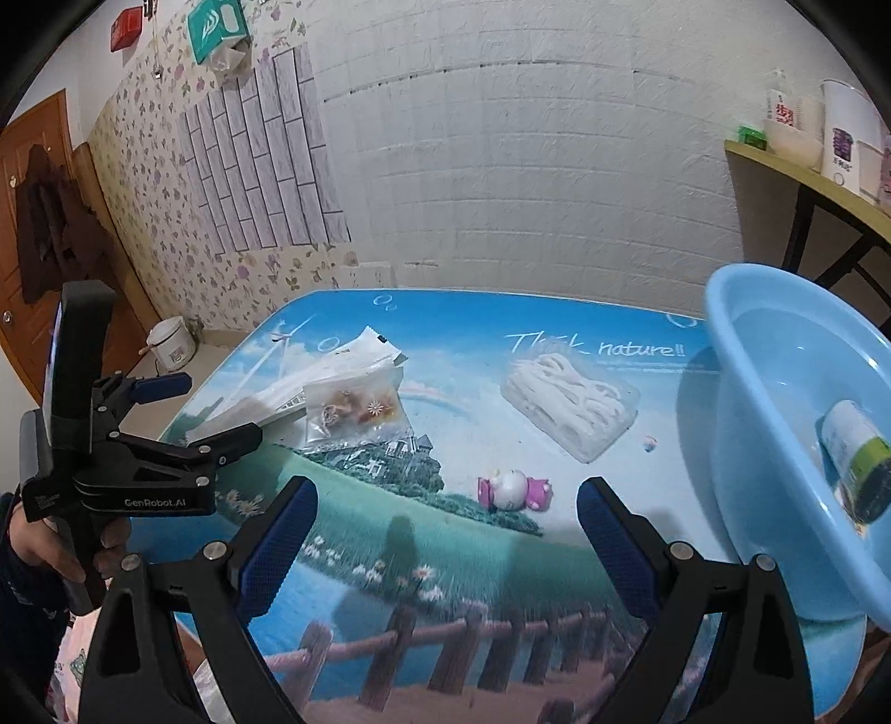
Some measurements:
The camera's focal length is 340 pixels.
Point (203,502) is 5 cm above the tabletop.
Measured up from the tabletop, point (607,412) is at 2 cm.
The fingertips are 5 cm off the tabletop.
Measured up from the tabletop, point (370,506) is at 0 cm.
